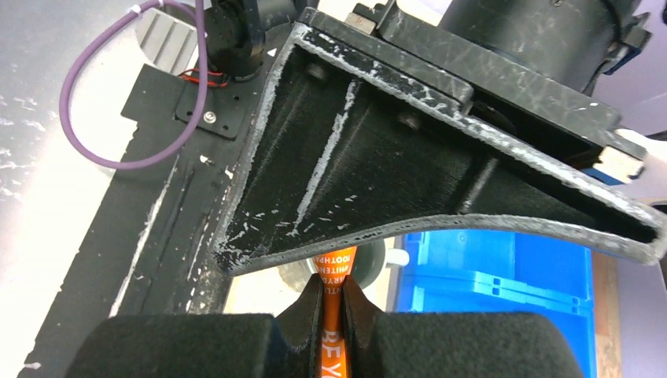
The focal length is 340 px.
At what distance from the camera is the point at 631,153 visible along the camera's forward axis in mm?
85

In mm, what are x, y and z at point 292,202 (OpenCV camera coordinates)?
(-14, 3, 105)

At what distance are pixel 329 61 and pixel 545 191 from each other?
0.063 metres

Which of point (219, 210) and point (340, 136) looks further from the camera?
point (219, 210)

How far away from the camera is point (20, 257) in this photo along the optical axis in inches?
11.56

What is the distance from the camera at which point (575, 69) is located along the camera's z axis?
105 millimetres

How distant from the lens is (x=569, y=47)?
0.334ft

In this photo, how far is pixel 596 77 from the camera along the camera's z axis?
4.61 inches

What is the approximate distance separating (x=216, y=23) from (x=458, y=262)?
0.427 meters

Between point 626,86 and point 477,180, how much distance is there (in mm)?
845

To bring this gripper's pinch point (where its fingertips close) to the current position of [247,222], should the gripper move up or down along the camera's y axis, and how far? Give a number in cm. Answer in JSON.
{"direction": "up", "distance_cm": 2.7}

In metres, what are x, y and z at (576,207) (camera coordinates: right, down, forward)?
(0.055, 0.003, 0.078)

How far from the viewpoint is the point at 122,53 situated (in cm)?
36.3

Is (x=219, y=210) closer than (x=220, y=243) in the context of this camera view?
No

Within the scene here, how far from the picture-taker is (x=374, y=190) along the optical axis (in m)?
0.097

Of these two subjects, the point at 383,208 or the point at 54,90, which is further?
the point at 54,90

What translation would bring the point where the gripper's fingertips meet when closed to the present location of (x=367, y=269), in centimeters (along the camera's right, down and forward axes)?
(3.2, 4.5, 21.7)

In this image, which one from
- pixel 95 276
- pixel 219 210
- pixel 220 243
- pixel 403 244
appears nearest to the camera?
pixel 220 243

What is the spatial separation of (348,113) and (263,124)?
0.025 metres

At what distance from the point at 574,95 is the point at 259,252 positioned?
10.0 centimetres

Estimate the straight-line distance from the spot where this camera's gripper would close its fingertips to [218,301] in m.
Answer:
0.260

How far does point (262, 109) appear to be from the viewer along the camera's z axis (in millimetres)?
98

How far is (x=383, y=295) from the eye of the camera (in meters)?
0.437

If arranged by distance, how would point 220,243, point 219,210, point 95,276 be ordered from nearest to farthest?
point 220,243 → point 95,276 → point 219,210

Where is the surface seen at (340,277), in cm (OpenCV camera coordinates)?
(0.0, 3.0, 12.3)

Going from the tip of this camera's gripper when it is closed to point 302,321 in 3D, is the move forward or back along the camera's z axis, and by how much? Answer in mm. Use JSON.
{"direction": "back", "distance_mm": 60}

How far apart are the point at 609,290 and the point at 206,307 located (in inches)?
27.40
